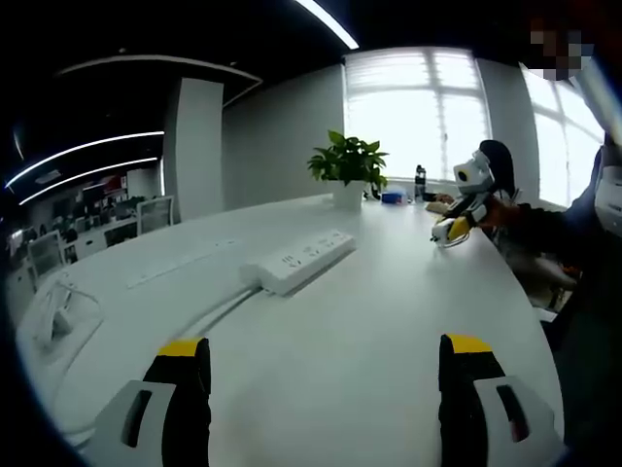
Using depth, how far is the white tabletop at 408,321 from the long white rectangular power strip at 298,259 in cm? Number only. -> 16.3
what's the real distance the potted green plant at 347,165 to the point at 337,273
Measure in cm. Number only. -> 66.6
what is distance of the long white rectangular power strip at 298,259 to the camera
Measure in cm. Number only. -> 28.1
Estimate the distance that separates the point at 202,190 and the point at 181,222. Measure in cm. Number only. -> 57.0
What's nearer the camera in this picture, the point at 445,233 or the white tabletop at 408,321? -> white tabletop at 408,321
